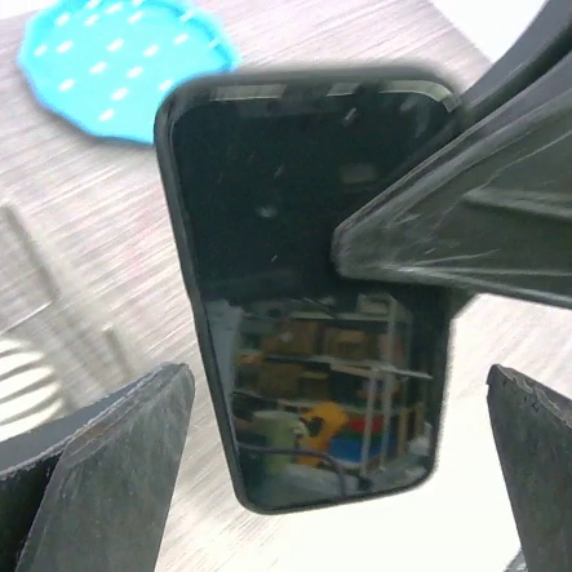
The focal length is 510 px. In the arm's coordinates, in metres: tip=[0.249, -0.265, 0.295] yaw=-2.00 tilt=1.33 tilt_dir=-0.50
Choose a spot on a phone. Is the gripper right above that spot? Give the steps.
Phone: pixel (327, 362)
Where the gripper would land: (336, 380)
Offset right in the picture ≈ -0.003 m
Offset up in the picture ≈ 0.005 m
Picture right, in the arm's axes = (cos(yaw), sin(yaw)) = (cos(-2.00), sin(-2.00)) = (-0.416, -0.909)
Picture up, in the arm's axes = (-sin(yaw), cos(yaw)) = (0.909, -0.416)
Move = offset right · picture right + offset up · picture up = -0.003 · (-0.416, -0.909) + 0.005 · (0.909, -0.416) = (0.006, 0.001) m
Goal = tip + move = (0.249, -0.265) + (0.006, 0.001) = (0.255, -0.264) m
Distance to move = √(0.006² + 0.001²) = 0.006 m
Lined up (within 0.02 m)? 0.006 < 0.02, so yes
